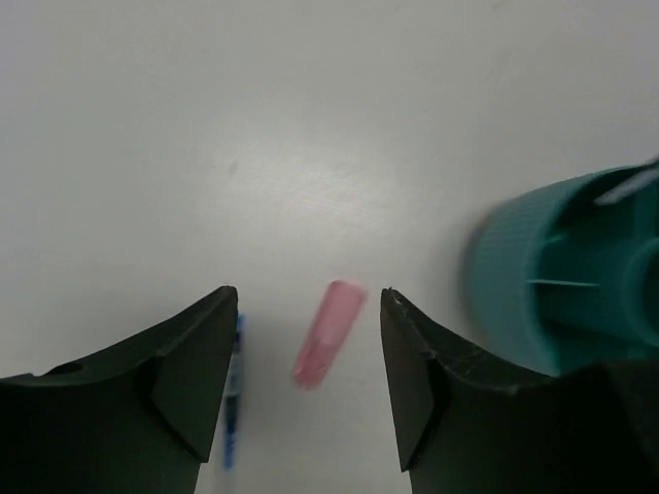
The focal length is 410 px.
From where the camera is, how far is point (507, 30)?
33.6 centimetres

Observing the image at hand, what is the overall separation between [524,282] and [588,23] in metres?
0.272

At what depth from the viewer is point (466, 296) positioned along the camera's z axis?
12.82 inches

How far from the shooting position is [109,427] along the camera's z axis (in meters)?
0.063

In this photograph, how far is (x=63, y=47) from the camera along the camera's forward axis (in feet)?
0.947

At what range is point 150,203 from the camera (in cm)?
29.5

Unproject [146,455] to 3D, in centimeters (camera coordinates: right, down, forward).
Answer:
(-3.3, 3.9, 7.6)

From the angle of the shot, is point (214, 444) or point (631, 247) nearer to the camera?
point (631, 247)

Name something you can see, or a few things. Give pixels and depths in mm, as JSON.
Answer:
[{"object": "pink marker", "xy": [330, 332], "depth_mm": 303}]

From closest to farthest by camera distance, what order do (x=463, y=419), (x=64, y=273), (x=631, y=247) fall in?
(x=463, y=419) → (x=631, y=247) → (x=64, y=273)

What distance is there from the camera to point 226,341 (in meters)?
0.134

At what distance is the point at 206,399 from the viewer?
0.112m

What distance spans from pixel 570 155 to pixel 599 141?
3.1cm

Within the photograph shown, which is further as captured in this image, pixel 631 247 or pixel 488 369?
pixel 631 247

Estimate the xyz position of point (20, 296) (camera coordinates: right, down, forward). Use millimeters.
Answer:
(-213, 32, 282)

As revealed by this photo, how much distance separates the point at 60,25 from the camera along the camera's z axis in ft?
0.947

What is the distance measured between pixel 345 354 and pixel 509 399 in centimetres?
27.4

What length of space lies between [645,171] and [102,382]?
0.947 ft
